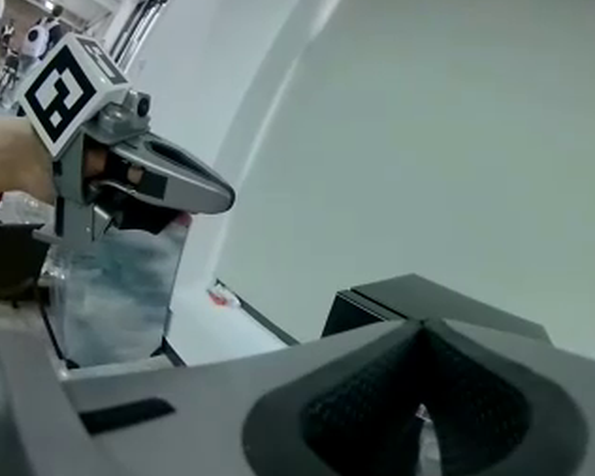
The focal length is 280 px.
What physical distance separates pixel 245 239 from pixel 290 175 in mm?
421

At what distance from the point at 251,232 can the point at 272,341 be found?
0.543 meters

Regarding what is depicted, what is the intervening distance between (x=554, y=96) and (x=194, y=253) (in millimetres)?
1790

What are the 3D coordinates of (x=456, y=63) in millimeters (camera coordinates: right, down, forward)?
(591, -708, 873)

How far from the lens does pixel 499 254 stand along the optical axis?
0.789 m

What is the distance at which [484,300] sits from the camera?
0.827 m

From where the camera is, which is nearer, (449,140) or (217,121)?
(449,140)

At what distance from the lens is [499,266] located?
790 millimetres

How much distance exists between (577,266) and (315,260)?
1027 millimetres

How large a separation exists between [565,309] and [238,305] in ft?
4.966

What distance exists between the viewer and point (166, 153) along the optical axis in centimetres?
27.6

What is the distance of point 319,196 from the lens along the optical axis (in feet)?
4.206

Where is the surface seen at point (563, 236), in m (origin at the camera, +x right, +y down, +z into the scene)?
(0.826, 0.035, 0.644)

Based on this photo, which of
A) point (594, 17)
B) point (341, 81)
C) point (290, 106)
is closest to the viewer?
point (594, 17)

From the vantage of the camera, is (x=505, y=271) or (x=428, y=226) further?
(x=428, y=226)

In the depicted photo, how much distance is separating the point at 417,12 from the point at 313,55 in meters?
0.600

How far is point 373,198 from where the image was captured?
3.628ft

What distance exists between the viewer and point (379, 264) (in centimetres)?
108.8

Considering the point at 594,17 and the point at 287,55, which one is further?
the point at 287,55

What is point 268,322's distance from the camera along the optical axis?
1.482 metres

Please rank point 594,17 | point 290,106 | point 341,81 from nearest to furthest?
1. point 594,17
2. point 341,81
3. point 290,106

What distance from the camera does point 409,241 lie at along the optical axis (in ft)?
3.301

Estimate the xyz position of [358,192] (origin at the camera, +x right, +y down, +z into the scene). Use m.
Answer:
(0.242, -0.182, 1.152)
